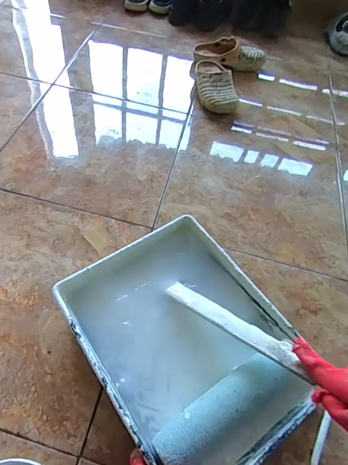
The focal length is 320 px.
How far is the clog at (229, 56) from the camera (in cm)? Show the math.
Edge pixels: (195, 46), (265, 59)
Actual size: about 22.5 cm
Apparent size = sqrt((265 - 195)^2 + (59 - 46)^2) = 71 px
Distance = focal length * actual size / apparent size = 320 * 22.5 / 71 = 101.4 cm
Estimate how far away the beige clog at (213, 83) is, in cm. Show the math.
Edge pixels: (216, 61), (216, 114)
Actual size: about 14.9 cm
Apparent size = 114 - 61 = 53 px
Distance = focal length * actual size / apparent size = 320 * 14.9 / 53 = 90.0 cm
